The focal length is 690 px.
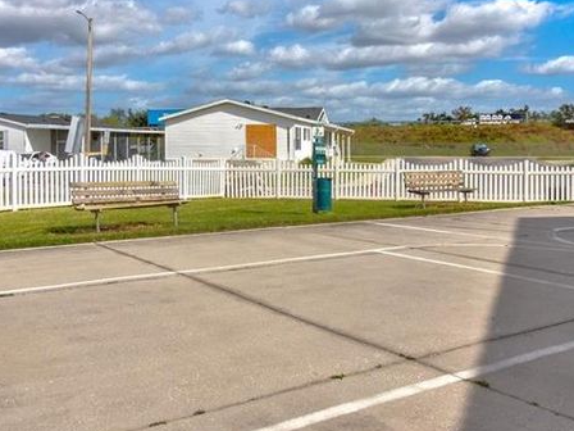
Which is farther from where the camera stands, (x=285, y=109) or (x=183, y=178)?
(x=285, y=109)

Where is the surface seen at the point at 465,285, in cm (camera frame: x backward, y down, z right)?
(-800, 79, 205)

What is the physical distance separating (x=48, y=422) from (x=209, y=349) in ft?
5.25

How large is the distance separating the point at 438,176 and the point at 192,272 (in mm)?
11873

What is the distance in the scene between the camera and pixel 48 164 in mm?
19195

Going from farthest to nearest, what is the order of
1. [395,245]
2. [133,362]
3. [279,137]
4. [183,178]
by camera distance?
[279,137] > [183,178] > [395,245] > [133,362]

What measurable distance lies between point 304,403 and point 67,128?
188 feet

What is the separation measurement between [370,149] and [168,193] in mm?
66900

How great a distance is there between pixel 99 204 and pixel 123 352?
25.7ft

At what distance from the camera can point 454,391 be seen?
4.56 metres

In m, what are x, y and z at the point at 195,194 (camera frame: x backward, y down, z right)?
(-22.93, -0.72, -3.04)

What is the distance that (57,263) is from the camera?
9.58 meters

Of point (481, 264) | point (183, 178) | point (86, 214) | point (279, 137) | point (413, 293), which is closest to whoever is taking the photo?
point (413, 293)

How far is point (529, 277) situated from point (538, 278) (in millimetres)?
116

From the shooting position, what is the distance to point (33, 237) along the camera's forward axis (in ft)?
39.0

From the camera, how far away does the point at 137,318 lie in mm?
6496

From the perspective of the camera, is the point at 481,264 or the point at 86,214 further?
the point at 86,214

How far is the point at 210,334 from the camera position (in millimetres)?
5953

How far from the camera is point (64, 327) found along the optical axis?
6.19m

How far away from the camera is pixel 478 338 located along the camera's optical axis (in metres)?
5.83

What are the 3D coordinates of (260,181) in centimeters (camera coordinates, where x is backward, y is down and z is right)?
(-2294, -115, -88)

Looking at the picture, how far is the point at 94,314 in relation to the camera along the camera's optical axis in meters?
6.63
